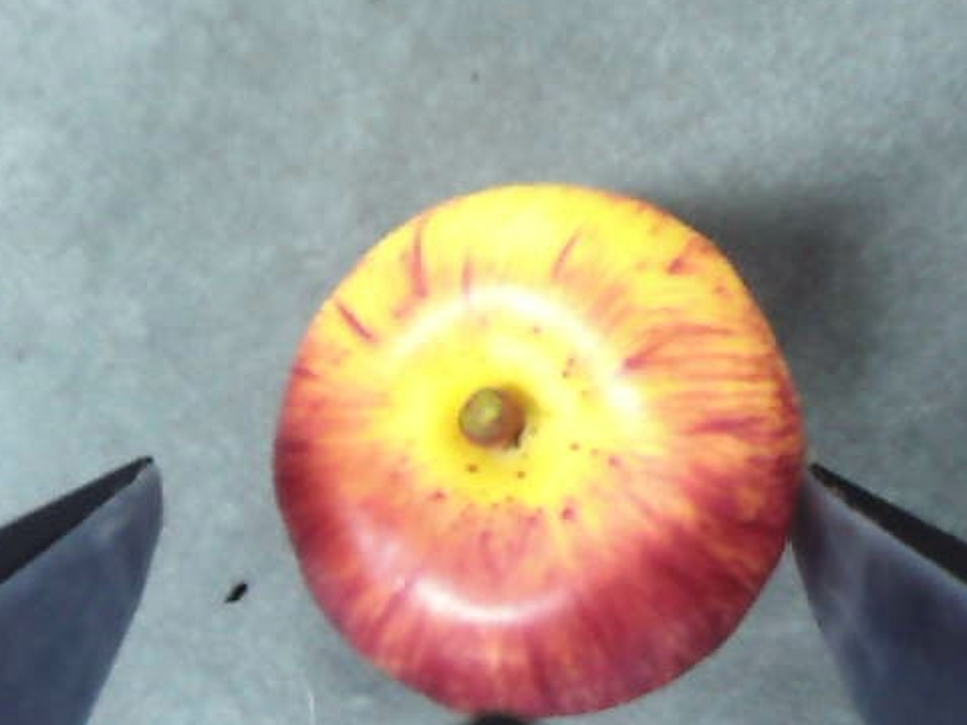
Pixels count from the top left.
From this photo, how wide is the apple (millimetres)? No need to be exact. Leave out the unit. 62
